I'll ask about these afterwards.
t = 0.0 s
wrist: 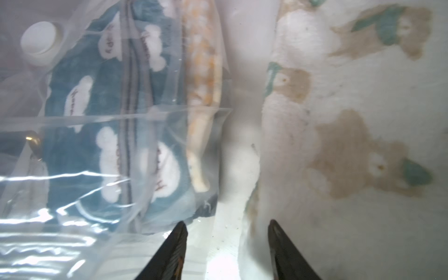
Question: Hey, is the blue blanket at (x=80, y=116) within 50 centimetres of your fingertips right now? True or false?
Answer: true

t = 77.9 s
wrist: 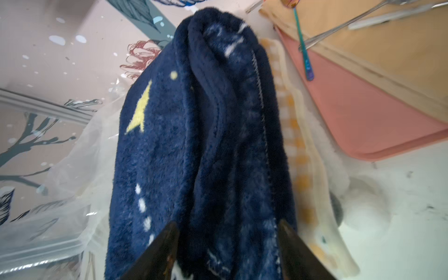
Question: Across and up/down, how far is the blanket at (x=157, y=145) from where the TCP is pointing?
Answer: left: 7.8 centimetres, then up: 0.1 centimetres

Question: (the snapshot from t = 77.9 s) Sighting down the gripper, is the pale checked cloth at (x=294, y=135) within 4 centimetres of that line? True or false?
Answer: false

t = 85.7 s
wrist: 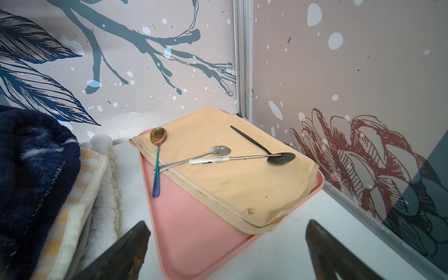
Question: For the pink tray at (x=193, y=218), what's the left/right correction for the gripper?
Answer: left: 4.6 centimetres

